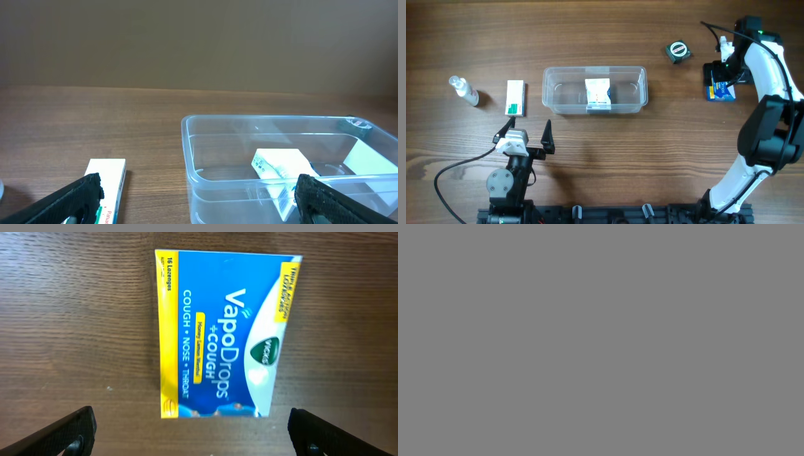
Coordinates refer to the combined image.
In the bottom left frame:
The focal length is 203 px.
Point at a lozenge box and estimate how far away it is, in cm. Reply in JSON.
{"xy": [221, 334], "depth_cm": 12.3}
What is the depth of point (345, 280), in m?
0.146
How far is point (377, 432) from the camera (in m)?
0.204
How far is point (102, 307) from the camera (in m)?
0.140
